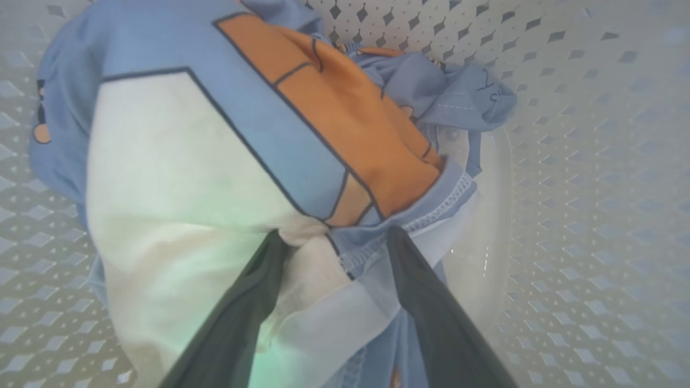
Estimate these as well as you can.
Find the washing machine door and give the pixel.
I can't see the washing machine door here.
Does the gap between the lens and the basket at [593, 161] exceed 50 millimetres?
Yes.
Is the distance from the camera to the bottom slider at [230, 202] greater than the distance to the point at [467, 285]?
I don't see the bottom slider anywhere in the frame.
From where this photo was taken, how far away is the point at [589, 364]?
111 millimetres.
